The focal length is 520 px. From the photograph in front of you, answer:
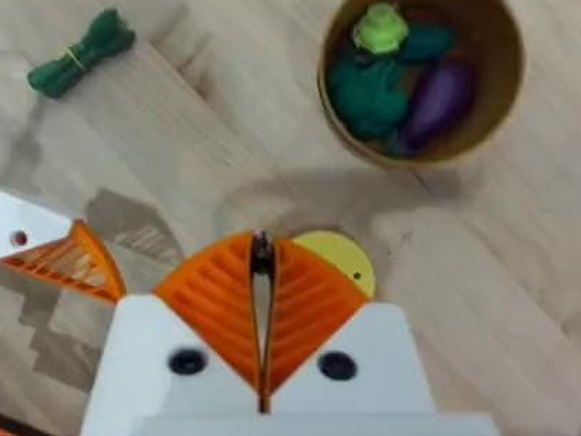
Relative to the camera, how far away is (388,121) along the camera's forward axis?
1.378 ft

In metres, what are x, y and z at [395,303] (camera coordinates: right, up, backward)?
(0.095, -0.078, -0.485)

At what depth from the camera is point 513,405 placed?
0.50 m

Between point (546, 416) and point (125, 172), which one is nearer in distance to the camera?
point (125, 172)

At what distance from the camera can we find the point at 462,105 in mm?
432

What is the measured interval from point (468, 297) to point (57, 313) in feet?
1.25

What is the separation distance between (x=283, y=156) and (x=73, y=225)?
0.22 meters

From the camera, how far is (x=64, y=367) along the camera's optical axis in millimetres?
475

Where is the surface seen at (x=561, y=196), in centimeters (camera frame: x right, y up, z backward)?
(24.1, 1.9, -48.5)

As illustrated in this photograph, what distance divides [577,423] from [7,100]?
1.976ft

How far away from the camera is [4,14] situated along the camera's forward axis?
1.446 ft

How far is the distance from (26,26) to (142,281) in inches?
9.93

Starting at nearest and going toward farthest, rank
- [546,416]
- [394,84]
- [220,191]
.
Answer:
1. [394,84]
2. [220,191]
3. [546,416]

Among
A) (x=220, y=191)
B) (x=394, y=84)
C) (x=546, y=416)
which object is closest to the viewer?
(x=394, y=84)

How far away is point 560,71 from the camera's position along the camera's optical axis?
47.4 centimetres

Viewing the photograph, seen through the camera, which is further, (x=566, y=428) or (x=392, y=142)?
(x=566, y=428)

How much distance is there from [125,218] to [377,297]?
0.792 feet

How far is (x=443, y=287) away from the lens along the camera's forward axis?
1.597 feet

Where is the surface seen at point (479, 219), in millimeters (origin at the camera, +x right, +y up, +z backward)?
(169, -1, -483)

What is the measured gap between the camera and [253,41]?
45.6 centimetres

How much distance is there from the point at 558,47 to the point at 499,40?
0.12m

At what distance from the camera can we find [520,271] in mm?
490
